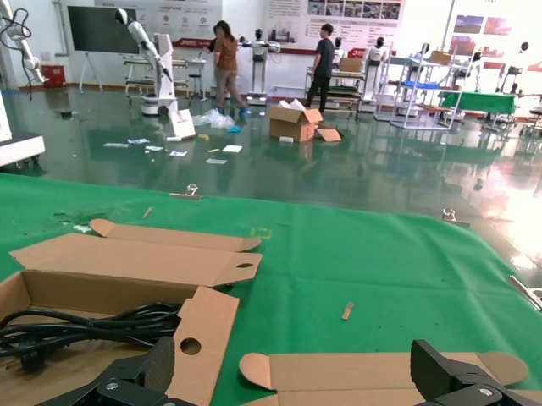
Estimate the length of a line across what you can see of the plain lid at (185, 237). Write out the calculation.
True size ≈ 29.2 cm
Opposite edges: (92, 227), (256, 246)
Apparent size = √((256 − 92)² + (246 − 227)²) = 165 px
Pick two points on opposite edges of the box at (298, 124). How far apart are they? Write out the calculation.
True size ≈ 56.6 cm
Opposite edges: (270, 122), (315, 126)
Apparent size = √((315 − 270)² + (126 − 122)²) = 45 px
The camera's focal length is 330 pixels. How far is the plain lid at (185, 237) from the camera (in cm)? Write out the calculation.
Depth = focal length × true size / apparent size = 330 × 29.2 / 165 = 58.4 cm
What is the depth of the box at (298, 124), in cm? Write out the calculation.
Depth = focal length × true size / apparent size = 330 × 56.6 / 45 = 415.1 cm
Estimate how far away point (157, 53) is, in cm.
426.7
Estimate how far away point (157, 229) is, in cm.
61.1
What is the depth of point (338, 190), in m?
2.846
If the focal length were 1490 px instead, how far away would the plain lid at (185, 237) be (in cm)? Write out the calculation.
Depth = focal length × true size / apparent size = 1490 × 29.2 / 165 = 263.7 cm
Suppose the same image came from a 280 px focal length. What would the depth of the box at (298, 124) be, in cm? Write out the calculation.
Depth = focal length × true size / apparent size = 280 × 56.6 / 45 = 352.2 cm
